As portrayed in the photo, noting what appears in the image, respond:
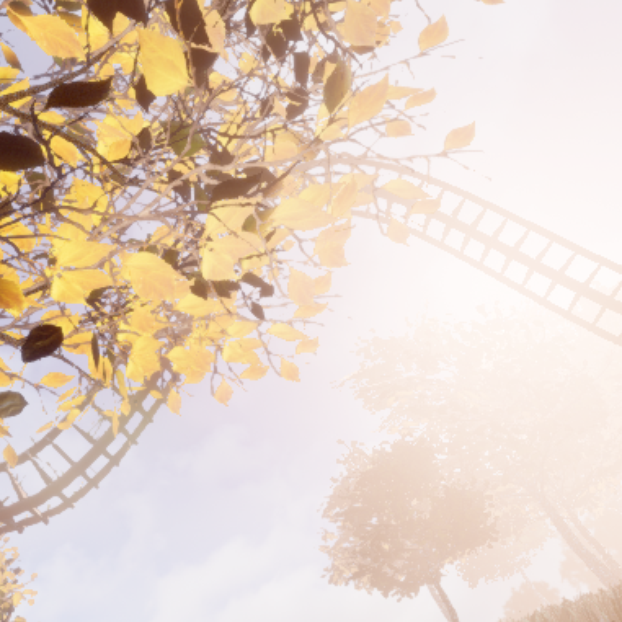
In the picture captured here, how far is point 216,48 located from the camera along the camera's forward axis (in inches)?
171

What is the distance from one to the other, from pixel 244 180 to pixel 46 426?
4.30 metres

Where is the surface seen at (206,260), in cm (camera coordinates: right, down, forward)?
(-95, -43, 475)

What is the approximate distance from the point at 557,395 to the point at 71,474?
31578mm

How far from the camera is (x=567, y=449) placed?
42.6 metres

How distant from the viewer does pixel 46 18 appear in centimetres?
447

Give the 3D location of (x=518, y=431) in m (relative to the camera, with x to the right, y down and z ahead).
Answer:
(13.90, 8.36, 35.32)

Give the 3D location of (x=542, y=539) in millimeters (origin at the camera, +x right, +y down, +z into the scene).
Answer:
(30705, 30705, 68105)

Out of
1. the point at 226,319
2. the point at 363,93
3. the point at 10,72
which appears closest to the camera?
the point at 363,93

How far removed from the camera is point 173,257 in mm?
4894

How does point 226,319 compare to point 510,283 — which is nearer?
point 226,319

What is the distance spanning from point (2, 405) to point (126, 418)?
47.7ft

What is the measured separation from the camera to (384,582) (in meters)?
29.6

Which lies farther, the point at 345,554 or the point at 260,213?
the point at 345,554

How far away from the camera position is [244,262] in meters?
5.21

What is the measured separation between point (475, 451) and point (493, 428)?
3329 mm

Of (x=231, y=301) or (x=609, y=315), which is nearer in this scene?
(x=231, y=301)

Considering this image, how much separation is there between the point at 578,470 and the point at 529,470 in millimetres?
18149

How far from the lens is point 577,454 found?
43.4m

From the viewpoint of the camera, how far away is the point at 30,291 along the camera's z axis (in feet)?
14.3

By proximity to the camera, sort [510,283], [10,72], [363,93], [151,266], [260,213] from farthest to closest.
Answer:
[510,283]
[10,72]
[260,213]
[363,93]
[151,266]

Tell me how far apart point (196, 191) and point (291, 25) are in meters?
1.58

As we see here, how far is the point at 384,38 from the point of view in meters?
6.61
